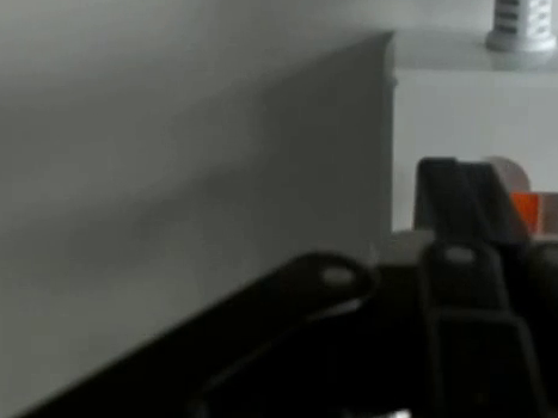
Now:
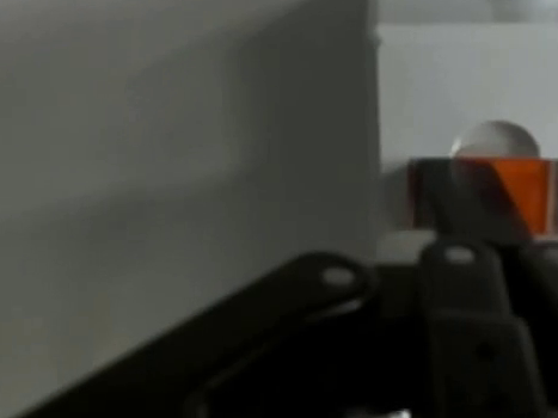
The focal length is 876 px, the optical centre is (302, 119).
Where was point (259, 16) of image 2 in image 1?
[286, 70]
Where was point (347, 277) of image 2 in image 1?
on the gripper
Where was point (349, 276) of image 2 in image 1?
on the gripper
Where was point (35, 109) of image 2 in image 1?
[80, 150]
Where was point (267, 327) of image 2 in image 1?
on the gripper
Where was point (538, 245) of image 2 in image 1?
on the gripper
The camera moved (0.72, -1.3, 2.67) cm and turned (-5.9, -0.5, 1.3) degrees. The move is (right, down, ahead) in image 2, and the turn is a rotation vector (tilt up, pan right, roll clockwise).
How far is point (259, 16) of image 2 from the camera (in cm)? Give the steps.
In image 1: (286, 70)
Lens distortion: small
Without the rotation = (286, 70) rotated by (5.9, 0.5, -1.3) degrees = (291, -21)
Shift in y = -21 - 16 = -37 px
Pixels from centre = -21 - 119 = -140 px
Depth = (focal length · move down - pixels from centre · move ahead) / shift = (876 · (-1.3) - (-140) · 2.67) / (-37) = (-1138.8 - (-373.8)) / (-37) = -765 / (-37) = 20.7 cm
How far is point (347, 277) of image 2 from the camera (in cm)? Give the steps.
In image 1: it moves with the camera, so can't triangulate
Estimated depth ≈ 12.0 cm
